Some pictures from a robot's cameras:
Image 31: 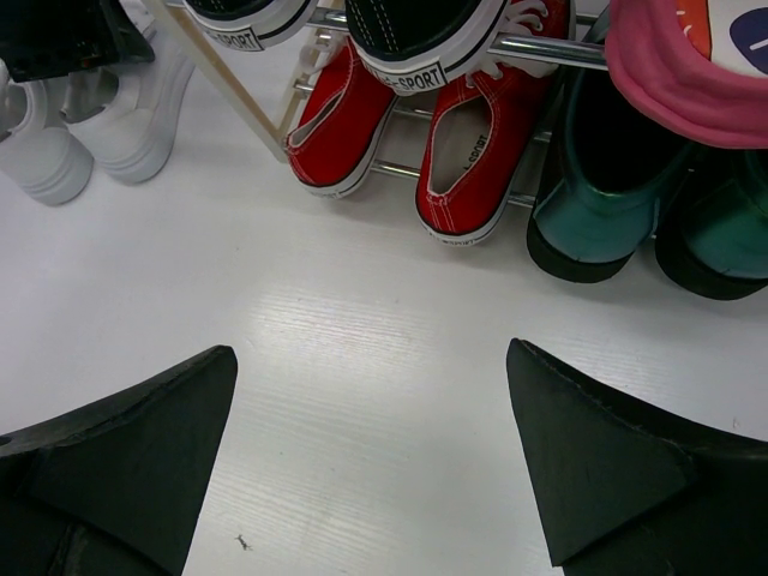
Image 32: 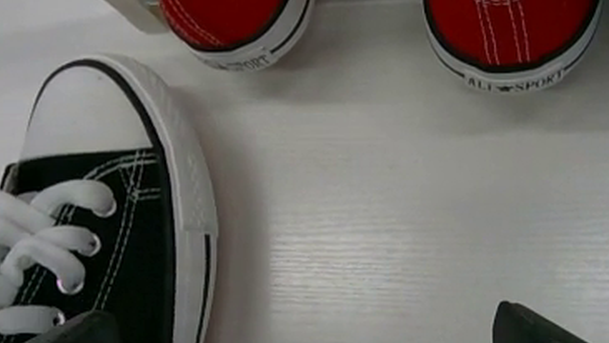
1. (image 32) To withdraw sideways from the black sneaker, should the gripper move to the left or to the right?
right
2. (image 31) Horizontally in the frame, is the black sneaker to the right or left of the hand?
left
